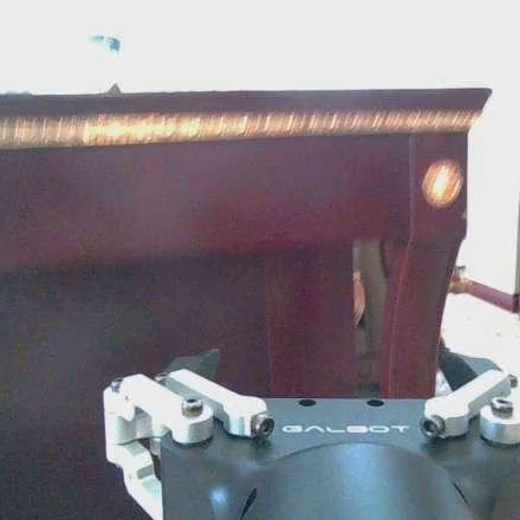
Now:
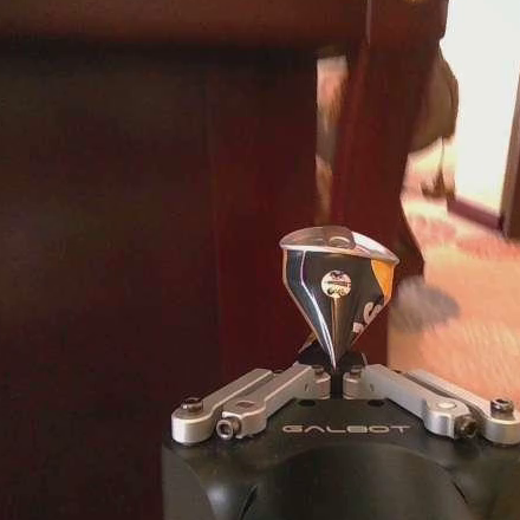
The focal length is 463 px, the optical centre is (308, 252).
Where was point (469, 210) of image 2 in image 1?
[485, 294]
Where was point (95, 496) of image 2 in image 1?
out of view
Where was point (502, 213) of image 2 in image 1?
[516, 293]
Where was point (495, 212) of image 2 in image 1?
[509, 292]
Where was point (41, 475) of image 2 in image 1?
out of view
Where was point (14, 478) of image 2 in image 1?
out of view
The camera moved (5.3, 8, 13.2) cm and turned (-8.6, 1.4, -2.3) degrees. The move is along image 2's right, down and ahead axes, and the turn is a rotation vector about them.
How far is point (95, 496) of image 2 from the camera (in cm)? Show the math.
In image 1: out of view, so can't triangulate
Depth ≈ 66.9 cm
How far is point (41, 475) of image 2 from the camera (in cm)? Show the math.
In image 1: out of view, so can't triangulate
Depth ≈ 70.4 cm
